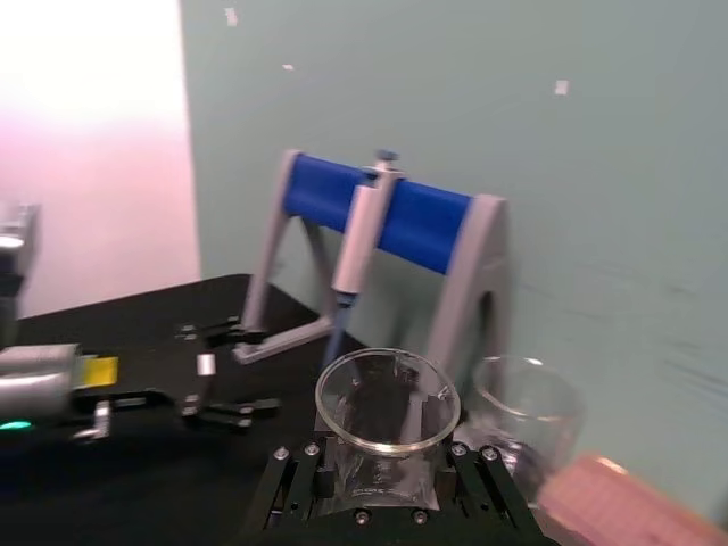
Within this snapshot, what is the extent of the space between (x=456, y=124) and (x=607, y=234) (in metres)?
0.187

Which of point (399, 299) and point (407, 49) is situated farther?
point (399, 299)

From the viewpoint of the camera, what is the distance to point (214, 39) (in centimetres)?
82.4

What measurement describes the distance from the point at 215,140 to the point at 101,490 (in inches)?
27.26

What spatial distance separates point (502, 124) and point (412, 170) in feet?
0.410

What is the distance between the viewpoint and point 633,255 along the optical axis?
36.3cm

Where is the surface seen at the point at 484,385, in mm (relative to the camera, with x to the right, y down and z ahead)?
(114, 104, 414)

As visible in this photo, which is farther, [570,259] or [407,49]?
[407,49]

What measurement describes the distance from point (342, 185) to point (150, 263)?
0.753 m

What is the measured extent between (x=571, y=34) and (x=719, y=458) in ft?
1.171

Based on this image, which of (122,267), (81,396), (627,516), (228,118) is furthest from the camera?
(122,267)

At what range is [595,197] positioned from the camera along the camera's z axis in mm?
376

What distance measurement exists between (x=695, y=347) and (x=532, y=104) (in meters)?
0.241

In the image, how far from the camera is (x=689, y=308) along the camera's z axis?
0.340 m

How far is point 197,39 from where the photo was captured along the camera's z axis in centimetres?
87.5

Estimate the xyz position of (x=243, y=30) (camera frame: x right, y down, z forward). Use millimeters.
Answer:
(-195, -405, 741)

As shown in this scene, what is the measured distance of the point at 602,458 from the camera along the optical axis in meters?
0.397

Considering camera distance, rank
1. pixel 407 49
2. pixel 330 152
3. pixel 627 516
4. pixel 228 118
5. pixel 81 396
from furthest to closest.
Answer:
pixel 228 118, pixel 330 152, pixel 407 49, pixel 627 516, pixel 81 396

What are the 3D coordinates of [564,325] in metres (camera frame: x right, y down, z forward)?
(0.192, 0.050, 0.421)

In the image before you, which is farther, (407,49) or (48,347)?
(407,49)

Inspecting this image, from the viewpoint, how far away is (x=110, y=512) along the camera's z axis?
0.373 m

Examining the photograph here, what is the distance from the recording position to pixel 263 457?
1.447 ft

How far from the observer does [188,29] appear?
895 millimetres
